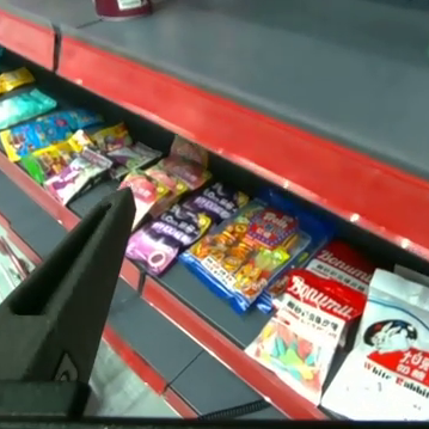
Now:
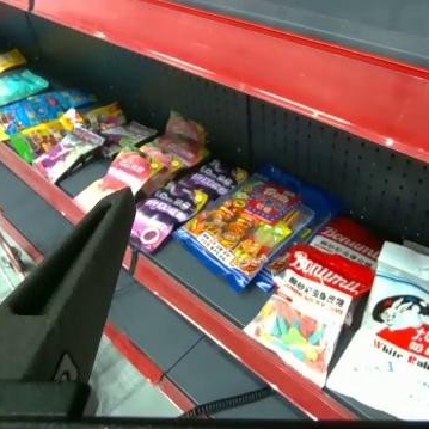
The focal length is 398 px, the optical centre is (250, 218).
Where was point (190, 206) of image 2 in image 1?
[194, 229]
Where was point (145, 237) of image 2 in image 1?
[152, 260]
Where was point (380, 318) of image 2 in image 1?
[371, 341]
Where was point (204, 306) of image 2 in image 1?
[208, 327]
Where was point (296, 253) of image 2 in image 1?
[294, 278]
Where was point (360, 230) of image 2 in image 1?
[354, 254]
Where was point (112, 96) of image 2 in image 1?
[119, 116]
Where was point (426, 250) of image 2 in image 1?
[414, 275]
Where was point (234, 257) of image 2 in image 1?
[236, 281]
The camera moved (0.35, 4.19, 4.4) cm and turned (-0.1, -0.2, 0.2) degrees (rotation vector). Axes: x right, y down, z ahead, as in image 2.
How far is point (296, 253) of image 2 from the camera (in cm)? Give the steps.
Same point in image 1: (294, 278)
Lens distortion: small
Without the rotation = (294, 278) rotated by (0.1, 0.2, -0.2) degrees = (296, 277)
Parallax in y = 277 − 253 = 24 px
Pixels from centre = 277 − 218 = 59 px
Depth = (focal length × move down − pixels from centre × move ahead) / parallax = (398 × 4.19 − 59 × 4.4) / 24 = (1667.62 − 259.6) / 24 = 1408.02 / 24 = 58.7 cm
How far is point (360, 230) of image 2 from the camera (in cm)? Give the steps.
Same point in image 1: (354, 254)
Lens distortion: small
Without the rotation = (354, 254) rotated by (0.1, 0.2, -0.2) degrees = (356, 253)
Parallax in y = 253 − 230 = 23 px
Pixels from centre = 253 − 218 = 35 px
Depth = (focal length × move down − pixels from centre × move ahead) / parallax = (398 × 4.19 − 35 × 4.4) / 23 = (1667.62 − 154) / 23 = 1513.62 / 23 = 65.8 cm
